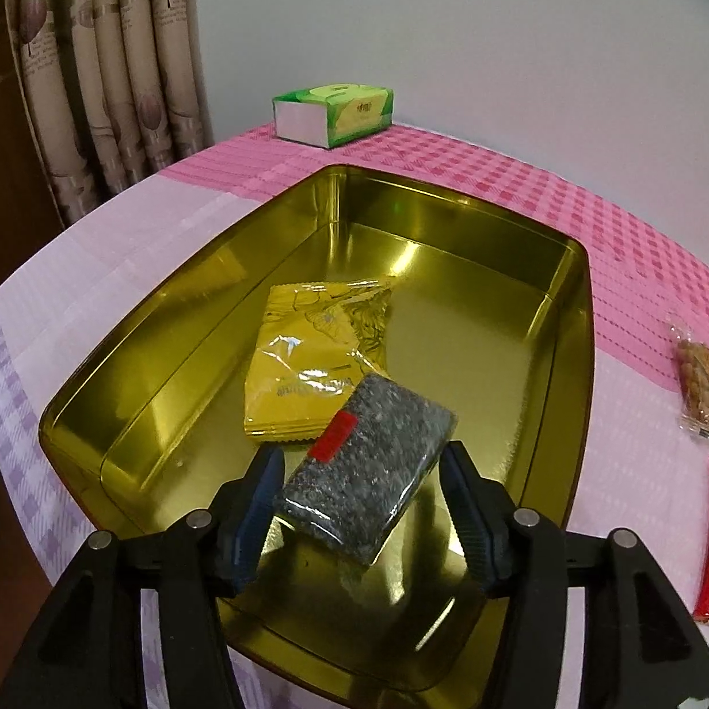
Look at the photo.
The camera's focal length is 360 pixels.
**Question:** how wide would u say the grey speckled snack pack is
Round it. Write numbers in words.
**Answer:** three centimetres

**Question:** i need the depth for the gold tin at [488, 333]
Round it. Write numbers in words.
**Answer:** nineteen centimetres

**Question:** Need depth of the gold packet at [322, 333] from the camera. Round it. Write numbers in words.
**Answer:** sixteen centimetres

